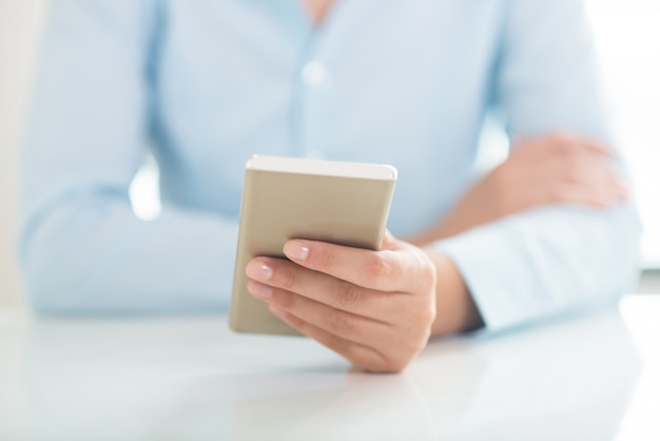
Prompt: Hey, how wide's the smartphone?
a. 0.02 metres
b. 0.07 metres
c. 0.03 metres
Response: b

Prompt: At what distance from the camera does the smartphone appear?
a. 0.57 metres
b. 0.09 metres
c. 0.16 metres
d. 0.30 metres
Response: a

